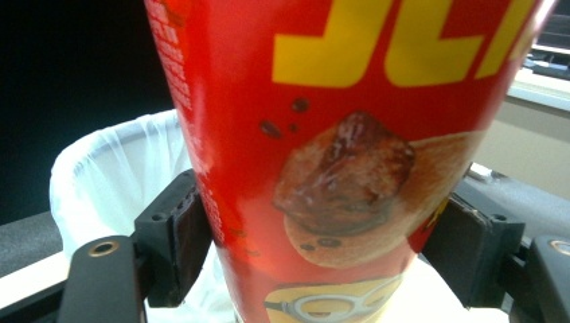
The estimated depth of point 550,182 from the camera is 1252 mm.
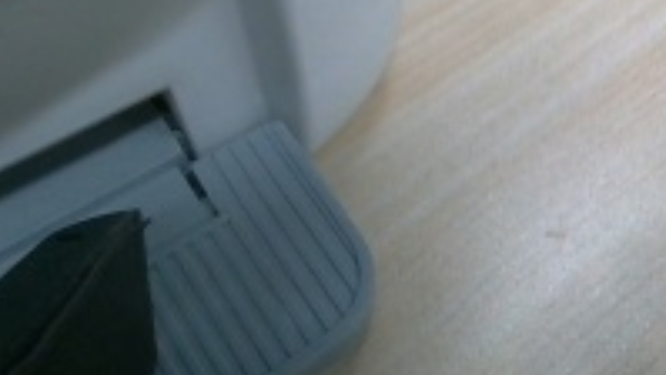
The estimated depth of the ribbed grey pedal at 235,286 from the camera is 97 mm.
